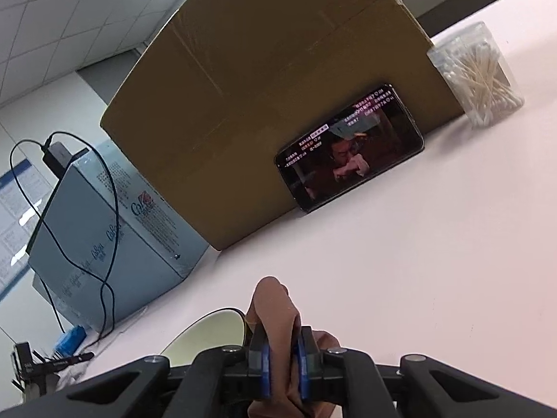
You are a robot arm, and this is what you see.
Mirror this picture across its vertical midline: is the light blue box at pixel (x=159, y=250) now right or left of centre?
right

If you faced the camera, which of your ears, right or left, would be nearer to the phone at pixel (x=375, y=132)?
left

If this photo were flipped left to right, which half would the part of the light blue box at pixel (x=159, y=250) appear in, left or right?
right

